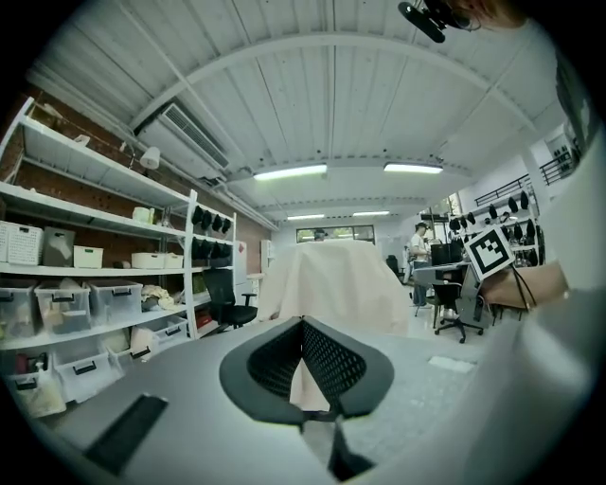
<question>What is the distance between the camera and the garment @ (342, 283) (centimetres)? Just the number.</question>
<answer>36.6</answer>
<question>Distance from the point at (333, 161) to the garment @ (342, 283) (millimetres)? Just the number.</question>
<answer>2653</answer>
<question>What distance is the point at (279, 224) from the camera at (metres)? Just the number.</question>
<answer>5.815</answer>
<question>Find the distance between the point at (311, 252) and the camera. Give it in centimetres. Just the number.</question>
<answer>40.8</answer>
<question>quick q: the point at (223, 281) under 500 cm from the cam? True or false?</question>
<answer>True.</answer>
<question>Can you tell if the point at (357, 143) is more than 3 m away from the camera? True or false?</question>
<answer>False.</answer>
